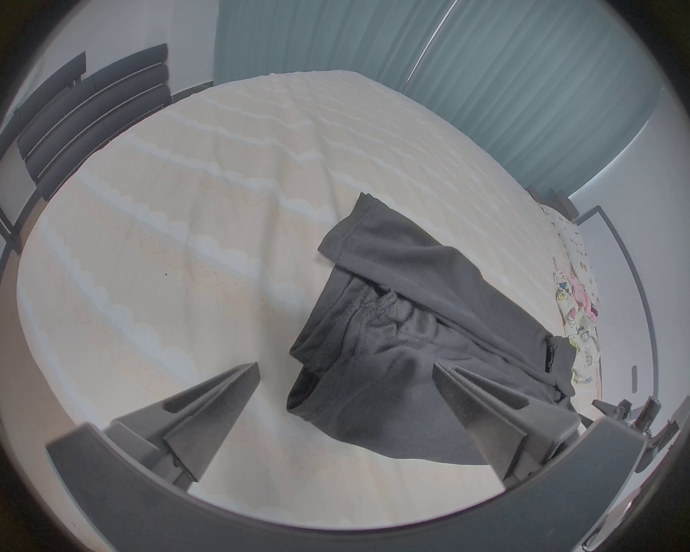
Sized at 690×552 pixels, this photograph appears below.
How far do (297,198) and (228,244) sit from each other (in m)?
0.074

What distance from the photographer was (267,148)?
7.17 inches

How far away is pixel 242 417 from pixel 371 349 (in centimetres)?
9.0

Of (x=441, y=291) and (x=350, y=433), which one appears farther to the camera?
(x=441, y=291)

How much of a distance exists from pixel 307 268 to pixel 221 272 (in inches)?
2.40

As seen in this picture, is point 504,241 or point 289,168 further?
point 504,241

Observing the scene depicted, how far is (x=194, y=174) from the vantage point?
0.452 feet

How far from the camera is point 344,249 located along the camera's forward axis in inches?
5.61

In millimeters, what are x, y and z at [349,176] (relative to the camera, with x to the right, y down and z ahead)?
(7, -114, 201)

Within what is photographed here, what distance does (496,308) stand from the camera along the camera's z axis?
18.8 cm

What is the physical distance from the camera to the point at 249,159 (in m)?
0.167

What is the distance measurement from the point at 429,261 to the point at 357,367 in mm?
116

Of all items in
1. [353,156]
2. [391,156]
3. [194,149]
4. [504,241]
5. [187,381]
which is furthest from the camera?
[504,241]

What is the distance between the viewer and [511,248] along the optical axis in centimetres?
30.0

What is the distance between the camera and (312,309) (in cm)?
12.5

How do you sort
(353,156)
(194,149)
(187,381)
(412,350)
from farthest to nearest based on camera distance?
(353,156)
(194,149)
(412,350)
(187,381)

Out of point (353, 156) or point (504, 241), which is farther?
point (504, 241)

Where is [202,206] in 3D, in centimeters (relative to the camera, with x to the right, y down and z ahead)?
(-11.8, -5.8, 12.8)

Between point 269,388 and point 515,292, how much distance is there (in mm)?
355

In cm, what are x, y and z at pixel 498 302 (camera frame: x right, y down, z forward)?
(19.8, 3.4, 19.4)

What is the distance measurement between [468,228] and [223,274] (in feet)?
1.040

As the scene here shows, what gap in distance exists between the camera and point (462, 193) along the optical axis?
0.305 metres

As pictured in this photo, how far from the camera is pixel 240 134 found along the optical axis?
18.2 centimetres
